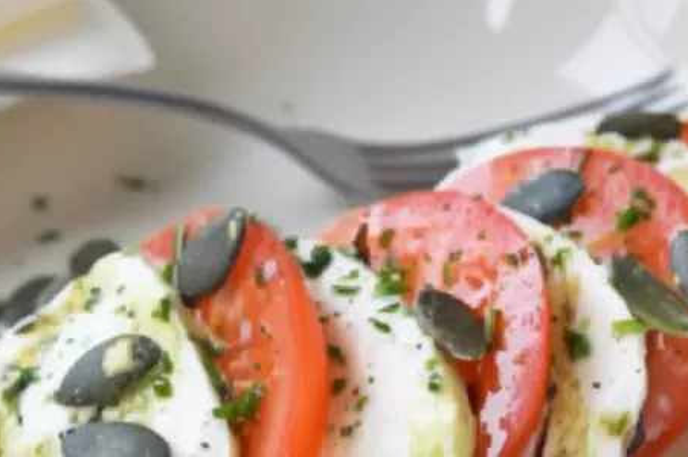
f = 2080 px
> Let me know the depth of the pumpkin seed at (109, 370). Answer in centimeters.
27 centimeters
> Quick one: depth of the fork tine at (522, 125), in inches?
15 inches
